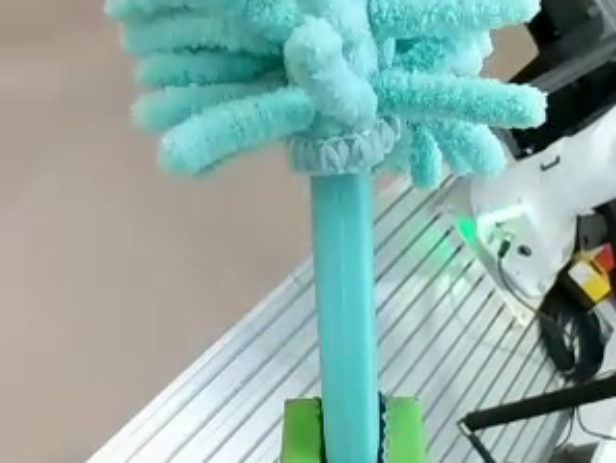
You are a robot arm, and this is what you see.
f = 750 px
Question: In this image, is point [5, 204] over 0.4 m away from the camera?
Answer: yes

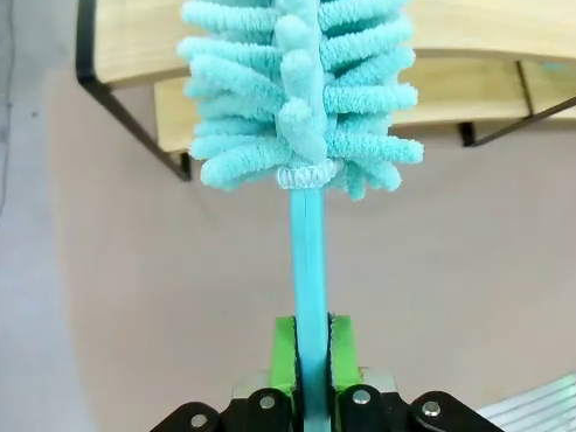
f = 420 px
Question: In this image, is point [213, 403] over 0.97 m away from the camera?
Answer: no

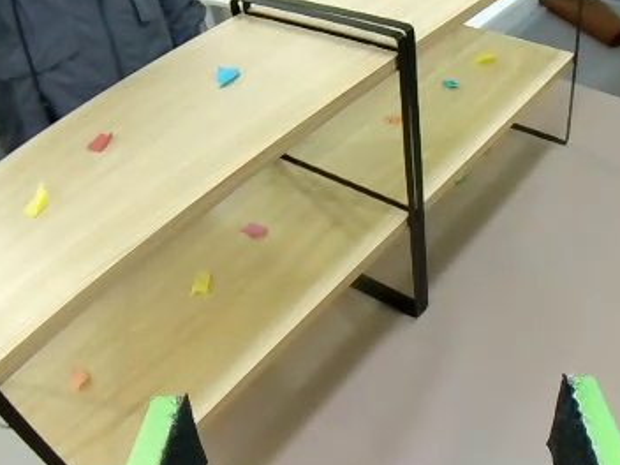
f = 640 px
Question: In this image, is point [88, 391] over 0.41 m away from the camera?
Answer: yes

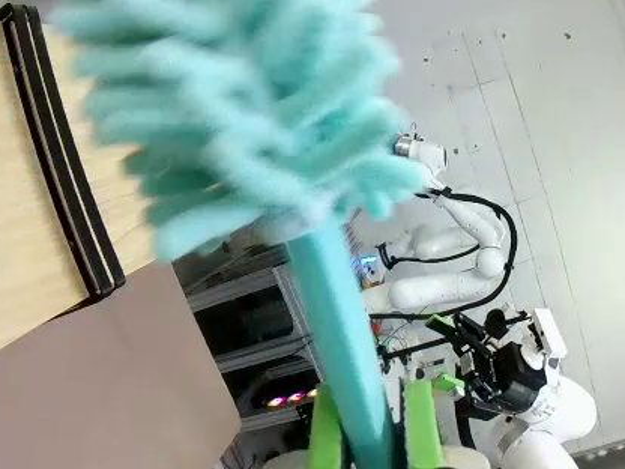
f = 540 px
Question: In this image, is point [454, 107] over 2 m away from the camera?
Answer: yes

